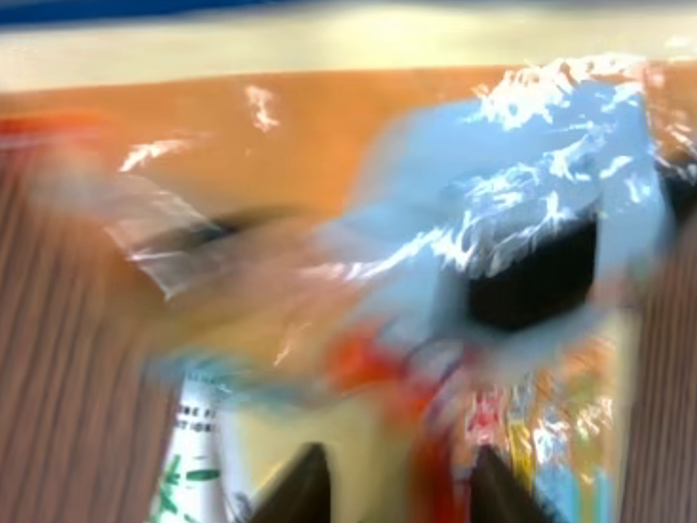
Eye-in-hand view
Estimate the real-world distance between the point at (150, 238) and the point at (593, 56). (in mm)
The distance is about 173mm.
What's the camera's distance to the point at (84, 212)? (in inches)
Estimated at 9in.
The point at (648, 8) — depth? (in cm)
Approximately 21cm.
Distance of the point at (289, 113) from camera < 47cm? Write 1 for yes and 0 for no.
1
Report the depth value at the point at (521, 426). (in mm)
Roughly 195mm from the viewpoint.
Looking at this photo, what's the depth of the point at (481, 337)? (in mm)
Roughly 201mm from the viewpoint.
